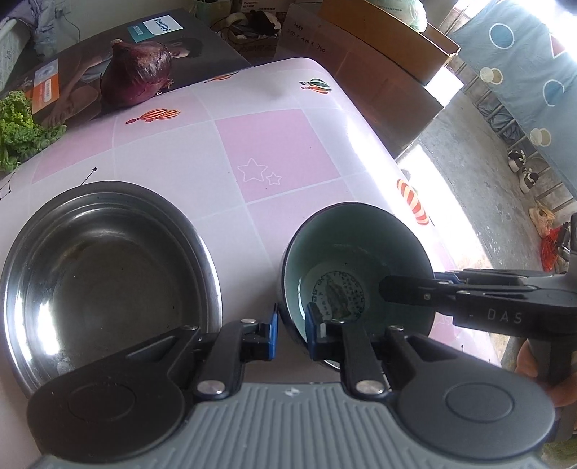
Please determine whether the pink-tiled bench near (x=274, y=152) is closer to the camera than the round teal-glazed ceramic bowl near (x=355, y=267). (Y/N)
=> N.
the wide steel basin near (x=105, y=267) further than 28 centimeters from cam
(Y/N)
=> N.
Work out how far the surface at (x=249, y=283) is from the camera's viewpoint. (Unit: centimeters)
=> 20.1 centimeters.
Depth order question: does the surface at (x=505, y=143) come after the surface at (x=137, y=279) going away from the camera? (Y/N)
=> Y.
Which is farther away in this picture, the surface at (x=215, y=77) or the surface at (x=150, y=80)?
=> The surface at (x=215, y=77).
